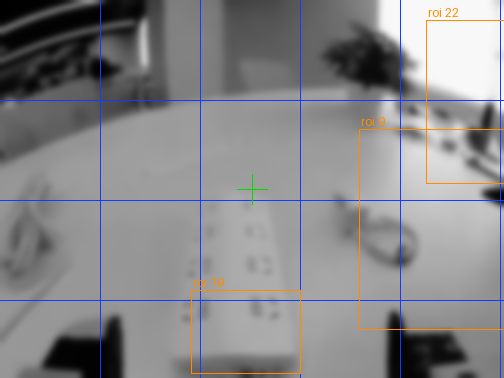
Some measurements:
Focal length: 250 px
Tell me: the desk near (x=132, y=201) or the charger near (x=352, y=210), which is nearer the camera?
the charger
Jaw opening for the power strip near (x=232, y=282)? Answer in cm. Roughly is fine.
9 centimetres
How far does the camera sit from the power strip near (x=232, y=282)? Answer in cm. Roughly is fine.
19 centimetres
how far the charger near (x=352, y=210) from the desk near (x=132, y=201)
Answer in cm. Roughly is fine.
31 centimetres
